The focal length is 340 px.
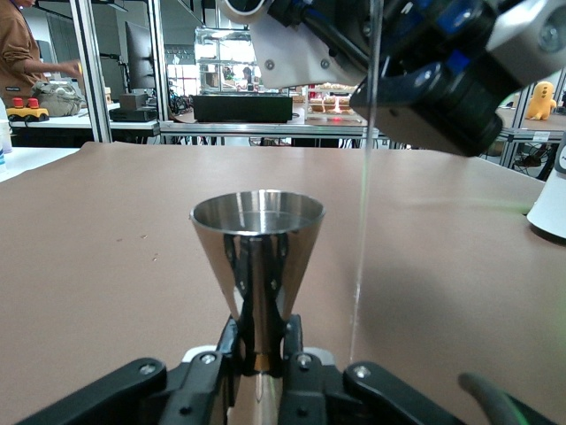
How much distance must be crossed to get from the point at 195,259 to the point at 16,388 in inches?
8.08

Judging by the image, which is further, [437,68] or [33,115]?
[33,115]

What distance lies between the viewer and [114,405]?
0.314ft

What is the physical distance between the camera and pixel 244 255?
107 millimetres

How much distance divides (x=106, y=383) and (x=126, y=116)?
1.790 meters

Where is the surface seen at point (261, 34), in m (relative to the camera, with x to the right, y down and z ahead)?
(-0.017, -0.123, 0.232)

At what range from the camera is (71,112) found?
72.11 inches

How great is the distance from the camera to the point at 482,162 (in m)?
0.972

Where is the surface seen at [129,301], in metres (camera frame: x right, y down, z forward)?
(-0.154, 0.084, 0.337)

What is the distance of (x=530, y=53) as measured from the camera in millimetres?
130

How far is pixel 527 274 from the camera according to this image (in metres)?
0.406

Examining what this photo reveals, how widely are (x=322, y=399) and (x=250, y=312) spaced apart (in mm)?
41

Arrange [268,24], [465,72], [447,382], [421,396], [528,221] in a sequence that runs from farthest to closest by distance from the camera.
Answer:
[528,221] > [447,382] > [268,24] > [465,72] > [421,396]

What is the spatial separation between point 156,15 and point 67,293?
1.524m

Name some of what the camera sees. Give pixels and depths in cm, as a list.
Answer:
- cup [259,239]: 10.4 cm

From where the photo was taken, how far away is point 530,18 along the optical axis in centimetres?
12.4

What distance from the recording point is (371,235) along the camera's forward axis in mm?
501

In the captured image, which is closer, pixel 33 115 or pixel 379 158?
pixel 379 158
